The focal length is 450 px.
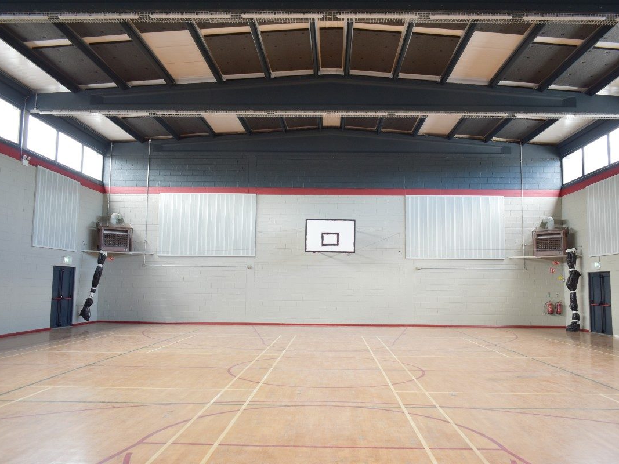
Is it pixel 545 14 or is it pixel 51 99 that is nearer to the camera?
pixel 545 14

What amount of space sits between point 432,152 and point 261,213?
259 inches

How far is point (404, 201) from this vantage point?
53.0ft

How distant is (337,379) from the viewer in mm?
7032

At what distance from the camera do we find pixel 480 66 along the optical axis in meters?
11.2

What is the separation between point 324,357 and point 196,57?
7.80 metres

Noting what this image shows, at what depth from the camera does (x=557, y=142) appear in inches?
623

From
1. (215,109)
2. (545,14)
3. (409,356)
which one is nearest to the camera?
(545,14)

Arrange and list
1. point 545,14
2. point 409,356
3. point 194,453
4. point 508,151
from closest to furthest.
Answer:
point 194,453 < point 545,14 < point 409,356 < point 508,151

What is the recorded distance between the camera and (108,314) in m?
16.3

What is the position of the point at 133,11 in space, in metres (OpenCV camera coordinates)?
(-3.02, -3.78, 7.80)

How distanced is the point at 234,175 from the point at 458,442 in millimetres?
13534

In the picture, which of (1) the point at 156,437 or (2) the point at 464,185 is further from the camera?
(2) the point at 464,185

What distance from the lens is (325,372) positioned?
7.63 metres

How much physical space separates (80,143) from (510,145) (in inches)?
593

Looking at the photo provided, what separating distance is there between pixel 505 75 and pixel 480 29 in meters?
2.41

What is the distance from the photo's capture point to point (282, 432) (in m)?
4.51

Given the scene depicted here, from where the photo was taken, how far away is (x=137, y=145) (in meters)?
16.7

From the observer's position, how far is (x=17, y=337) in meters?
11.9

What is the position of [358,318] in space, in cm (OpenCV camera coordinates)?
(172, 306, 1579)

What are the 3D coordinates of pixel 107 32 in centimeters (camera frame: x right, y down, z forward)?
(-437, -430, 984)

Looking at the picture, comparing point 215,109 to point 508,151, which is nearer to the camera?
point 215,109

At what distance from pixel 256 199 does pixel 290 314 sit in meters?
4.30
